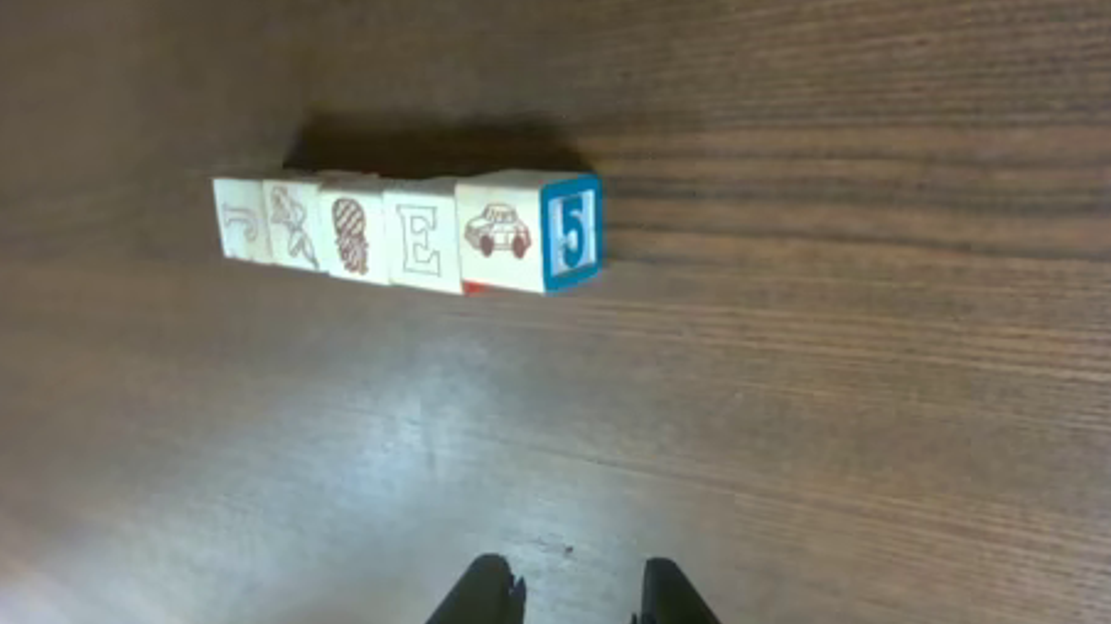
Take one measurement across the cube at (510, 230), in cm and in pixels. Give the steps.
Physical size ~ 4.1 cm
Edges: (460, 230), (600, 230)
Size in pixels = 600 - 460 = 140 px
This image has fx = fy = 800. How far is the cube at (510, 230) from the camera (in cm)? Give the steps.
Distance from the camera = focal length * physical size / size in pixels = 800 * 4.1 / 140 = 23.4 cm
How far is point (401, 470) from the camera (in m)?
0.32
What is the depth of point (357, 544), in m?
0.35
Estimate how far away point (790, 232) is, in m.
0.21
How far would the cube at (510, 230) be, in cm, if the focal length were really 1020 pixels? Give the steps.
Distance from the camera = focal length * physical size / size in pixels = 1020 * 4.1 / 140 = 29.9 cm
